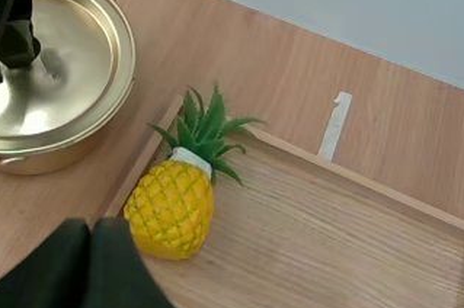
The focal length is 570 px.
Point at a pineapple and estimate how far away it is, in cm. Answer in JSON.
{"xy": [169, 208], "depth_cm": 35.8}
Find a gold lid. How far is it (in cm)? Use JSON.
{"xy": [48, 105], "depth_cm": 39.2}
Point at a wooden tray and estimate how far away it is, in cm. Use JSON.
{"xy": [336, 281], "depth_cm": 39.4}
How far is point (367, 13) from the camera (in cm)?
49.9
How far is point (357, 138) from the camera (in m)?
0.475
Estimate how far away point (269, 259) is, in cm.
40.1
